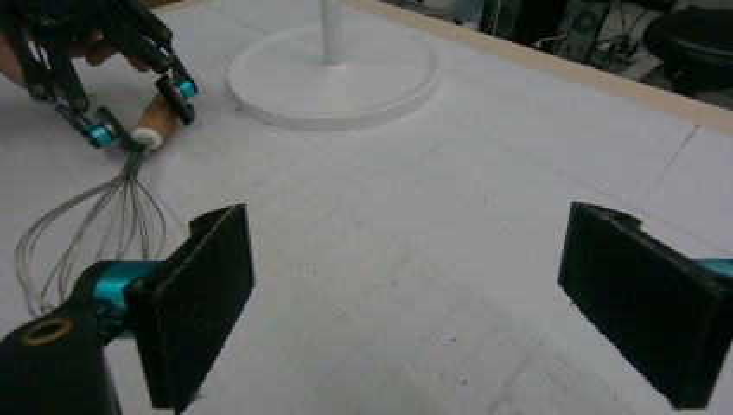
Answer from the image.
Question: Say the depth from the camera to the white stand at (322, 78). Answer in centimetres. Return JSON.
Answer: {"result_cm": 34.6}

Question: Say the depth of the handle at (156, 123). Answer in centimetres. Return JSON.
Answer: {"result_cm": 28.3}

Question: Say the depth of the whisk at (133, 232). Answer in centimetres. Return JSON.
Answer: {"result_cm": 23.3}

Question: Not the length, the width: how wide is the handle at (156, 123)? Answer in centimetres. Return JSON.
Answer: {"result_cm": 2.2}

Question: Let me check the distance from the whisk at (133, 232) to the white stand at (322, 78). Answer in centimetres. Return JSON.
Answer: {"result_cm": 20.4}

